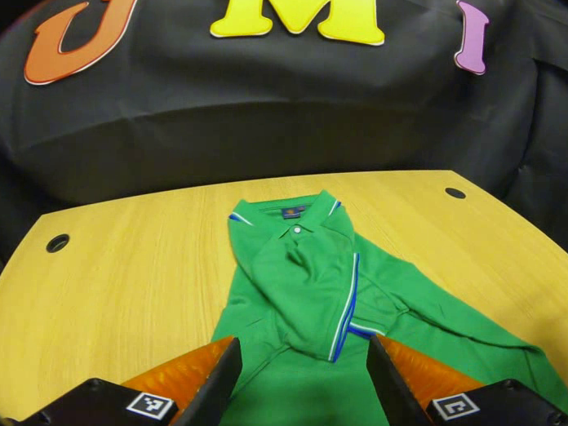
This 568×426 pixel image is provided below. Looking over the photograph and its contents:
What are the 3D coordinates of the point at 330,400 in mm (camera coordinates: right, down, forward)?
(30, 155, 142)

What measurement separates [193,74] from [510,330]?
625 mm

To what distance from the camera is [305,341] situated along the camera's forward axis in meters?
0.18

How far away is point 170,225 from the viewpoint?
1.228ft

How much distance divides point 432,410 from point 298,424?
0.13 metres

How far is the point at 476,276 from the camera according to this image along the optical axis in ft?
0.85

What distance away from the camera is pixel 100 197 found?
461 millimetres

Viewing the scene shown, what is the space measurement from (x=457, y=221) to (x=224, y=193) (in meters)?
0.42

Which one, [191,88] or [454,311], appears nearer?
[454,311]

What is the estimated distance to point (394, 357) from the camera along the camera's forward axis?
0.332ft

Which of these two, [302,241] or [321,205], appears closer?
[302,241]

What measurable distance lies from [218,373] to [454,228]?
1.355ft

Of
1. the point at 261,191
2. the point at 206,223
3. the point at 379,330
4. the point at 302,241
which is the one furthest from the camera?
the point at 261,191

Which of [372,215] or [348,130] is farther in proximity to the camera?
[348,130]

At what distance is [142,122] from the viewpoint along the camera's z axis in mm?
404

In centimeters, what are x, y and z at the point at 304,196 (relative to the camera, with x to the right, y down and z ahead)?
(3.5, -3.3, 44.4)

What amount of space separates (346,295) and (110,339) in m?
0.24

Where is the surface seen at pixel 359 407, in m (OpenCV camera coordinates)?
(0.052, 0.160, 0.134)

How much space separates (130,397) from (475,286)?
34.6 centimetres

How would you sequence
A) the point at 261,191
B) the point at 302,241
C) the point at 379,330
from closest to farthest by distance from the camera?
the point at 379,330, the point at 302,241, the point at 261,191

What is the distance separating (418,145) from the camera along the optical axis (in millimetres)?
555

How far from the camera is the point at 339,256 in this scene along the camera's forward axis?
0.28 meters

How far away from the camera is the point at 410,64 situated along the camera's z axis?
42.8 centimetres
